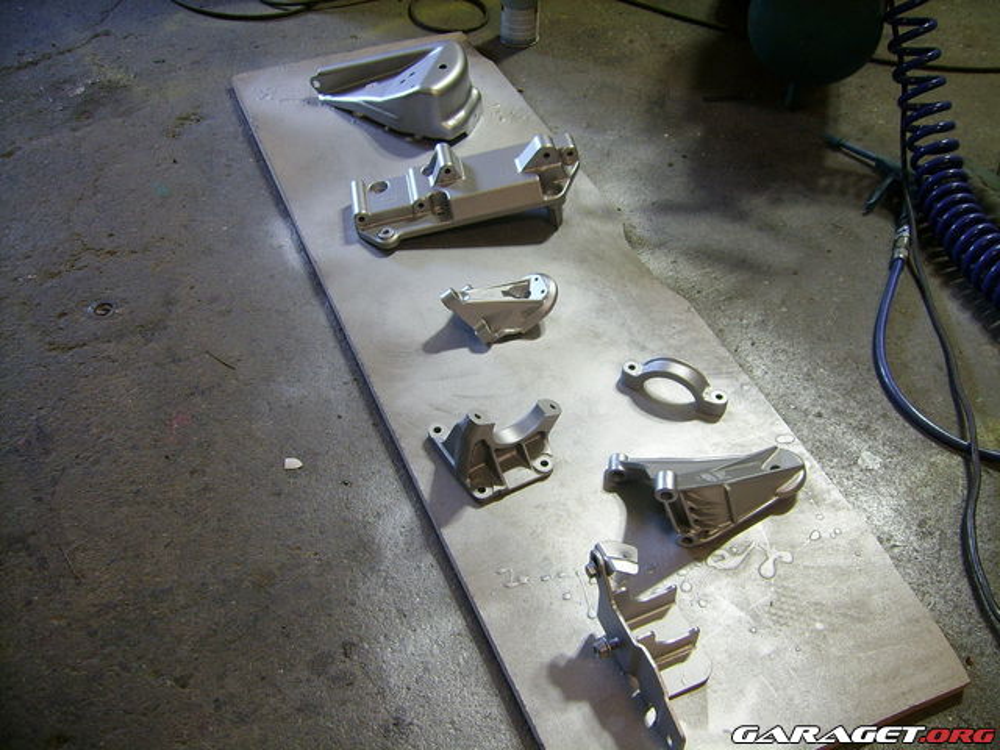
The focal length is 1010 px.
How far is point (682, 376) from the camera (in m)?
1.159
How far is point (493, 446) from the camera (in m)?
1.058
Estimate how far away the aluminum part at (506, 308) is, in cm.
123.5
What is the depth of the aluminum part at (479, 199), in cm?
137.5
